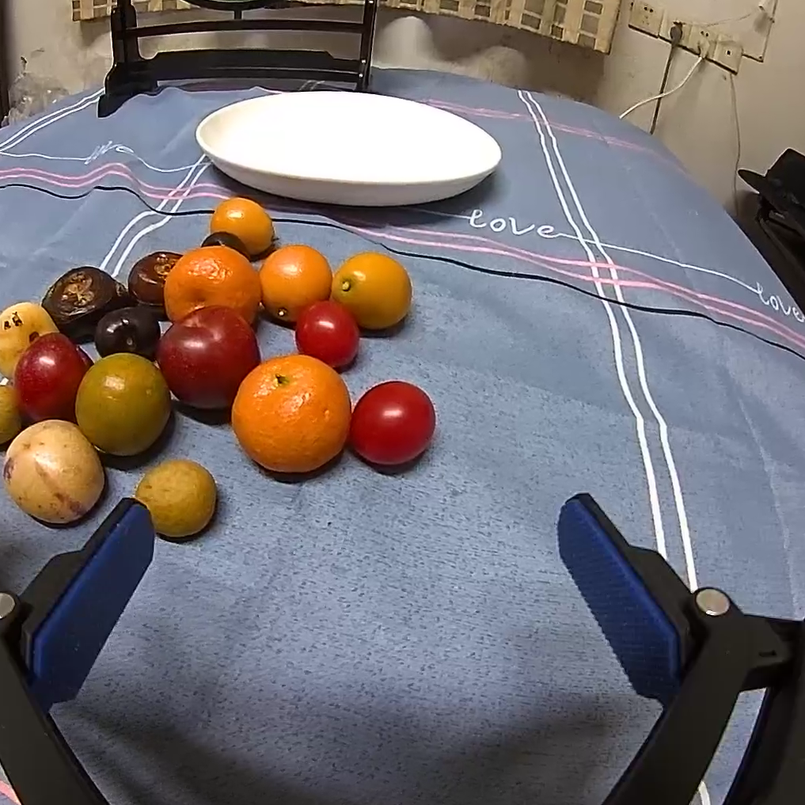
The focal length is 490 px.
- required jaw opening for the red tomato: 0.031 m
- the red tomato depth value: 0.172 m
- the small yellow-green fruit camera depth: 0.144 m
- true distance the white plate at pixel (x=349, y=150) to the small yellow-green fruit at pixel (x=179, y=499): 0.351 m
